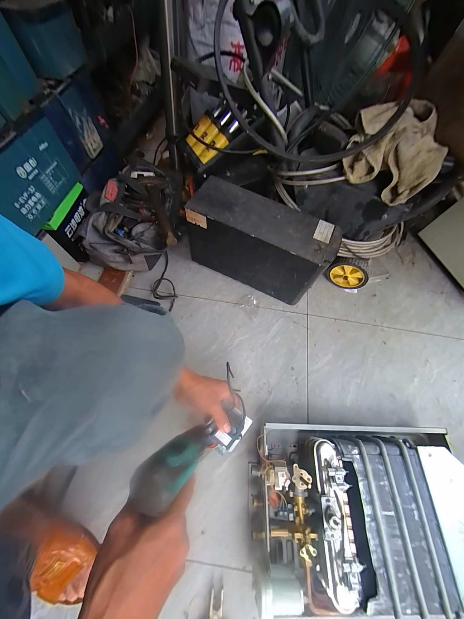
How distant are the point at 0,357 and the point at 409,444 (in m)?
0.704

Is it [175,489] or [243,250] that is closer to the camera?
[175,489]

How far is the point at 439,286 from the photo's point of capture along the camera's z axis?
723 millimetres

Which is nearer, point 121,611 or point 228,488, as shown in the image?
point 121,611

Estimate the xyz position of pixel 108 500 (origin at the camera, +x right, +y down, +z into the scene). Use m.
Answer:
(-0.277, 0.429, 0.464)

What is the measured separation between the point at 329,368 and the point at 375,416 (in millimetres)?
158

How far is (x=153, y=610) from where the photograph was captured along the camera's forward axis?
199 mm

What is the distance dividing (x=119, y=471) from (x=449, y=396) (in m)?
0.893

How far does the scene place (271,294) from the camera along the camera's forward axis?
680 mm

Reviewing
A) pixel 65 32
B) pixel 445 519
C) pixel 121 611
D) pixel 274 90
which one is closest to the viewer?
pixel 121 611

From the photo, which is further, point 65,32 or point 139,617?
point 65,32

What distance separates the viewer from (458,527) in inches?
14.99

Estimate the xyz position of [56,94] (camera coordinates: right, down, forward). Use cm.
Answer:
(-45.4, -55.6, 53.6)

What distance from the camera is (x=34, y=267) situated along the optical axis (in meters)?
0.249

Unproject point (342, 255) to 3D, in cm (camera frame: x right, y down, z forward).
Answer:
(33.0, -16.1, 61.9)

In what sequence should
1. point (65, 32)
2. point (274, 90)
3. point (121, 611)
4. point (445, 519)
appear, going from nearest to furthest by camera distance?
point (121, 611) < point (445, 519) < point (65, 32) < point (274, 90)

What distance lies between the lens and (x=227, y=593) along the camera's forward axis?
0.410 m

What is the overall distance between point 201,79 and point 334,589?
1047 millimetres

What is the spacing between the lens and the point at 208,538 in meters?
0.443

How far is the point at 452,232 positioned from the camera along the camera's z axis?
27.81 inches

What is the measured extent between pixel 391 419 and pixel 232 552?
19.16 inches

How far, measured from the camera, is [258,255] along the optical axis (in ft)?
1.819

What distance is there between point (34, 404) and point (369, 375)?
2.349 feet
